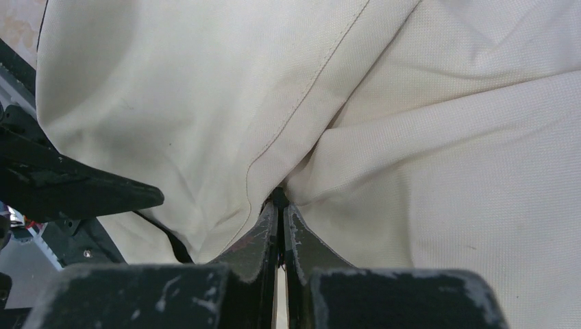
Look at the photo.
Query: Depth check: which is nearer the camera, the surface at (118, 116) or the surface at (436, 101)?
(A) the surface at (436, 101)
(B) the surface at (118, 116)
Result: A
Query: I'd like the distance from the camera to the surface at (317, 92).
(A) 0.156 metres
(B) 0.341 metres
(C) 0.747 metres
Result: A
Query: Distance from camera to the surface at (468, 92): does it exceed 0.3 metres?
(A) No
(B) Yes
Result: A
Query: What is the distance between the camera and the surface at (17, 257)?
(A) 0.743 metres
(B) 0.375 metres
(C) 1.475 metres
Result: B
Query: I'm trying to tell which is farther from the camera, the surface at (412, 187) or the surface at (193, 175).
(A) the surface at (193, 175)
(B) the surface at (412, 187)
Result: A
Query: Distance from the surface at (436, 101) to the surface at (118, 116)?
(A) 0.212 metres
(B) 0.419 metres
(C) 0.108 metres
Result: A
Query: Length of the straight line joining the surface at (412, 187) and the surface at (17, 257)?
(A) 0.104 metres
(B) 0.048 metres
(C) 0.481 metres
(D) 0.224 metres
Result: C
